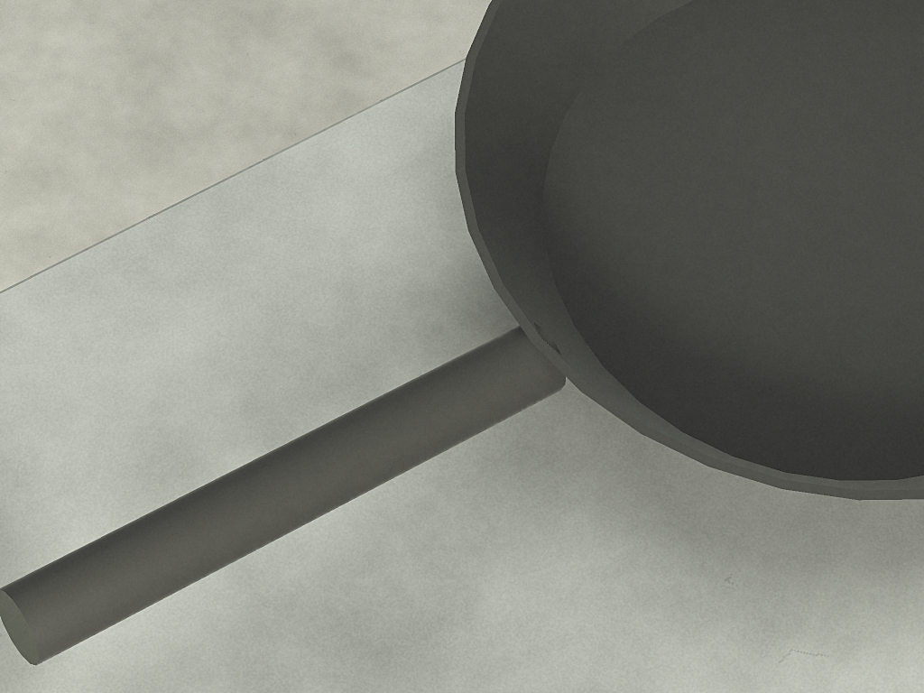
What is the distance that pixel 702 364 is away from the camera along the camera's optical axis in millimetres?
783

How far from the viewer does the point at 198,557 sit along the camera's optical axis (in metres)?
0.69

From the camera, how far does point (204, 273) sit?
80.5 cm

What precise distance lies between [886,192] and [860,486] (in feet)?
0.40

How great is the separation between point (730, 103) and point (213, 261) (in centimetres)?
17.1

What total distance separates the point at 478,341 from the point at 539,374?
5.7 cm

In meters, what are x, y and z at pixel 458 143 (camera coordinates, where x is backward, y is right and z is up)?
(-0.774, -0.001, 0.060)

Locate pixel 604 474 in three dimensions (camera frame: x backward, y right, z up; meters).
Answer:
(-0.770, 0.042, -0.037)

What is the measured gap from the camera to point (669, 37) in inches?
33.23

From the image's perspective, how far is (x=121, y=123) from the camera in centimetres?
178.9

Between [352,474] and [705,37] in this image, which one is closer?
[352,474]

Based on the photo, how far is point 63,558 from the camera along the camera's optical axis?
682mm

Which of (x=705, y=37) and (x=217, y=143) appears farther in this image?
(x=217, y=143)

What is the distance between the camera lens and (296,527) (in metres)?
0.71

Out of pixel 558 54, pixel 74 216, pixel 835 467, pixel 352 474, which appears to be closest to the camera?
pixel 352 474

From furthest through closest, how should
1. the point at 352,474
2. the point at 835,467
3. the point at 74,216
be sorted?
the point at 74,216, the point at 835,467, the point at 352,474

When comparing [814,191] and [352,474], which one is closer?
[352,474]

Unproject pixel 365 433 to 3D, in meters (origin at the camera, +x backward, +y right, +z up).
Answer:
(-0.714, -0.026, -0.024)

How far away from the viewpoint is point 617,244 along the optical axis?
0.81 meters

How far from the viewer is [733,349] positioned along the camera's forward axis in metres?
0.79

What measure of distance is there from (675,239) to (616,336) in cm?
3.9

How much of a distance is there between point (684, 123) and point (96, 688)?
0.842ft

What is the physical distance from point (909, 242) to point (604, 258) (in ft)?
0.31
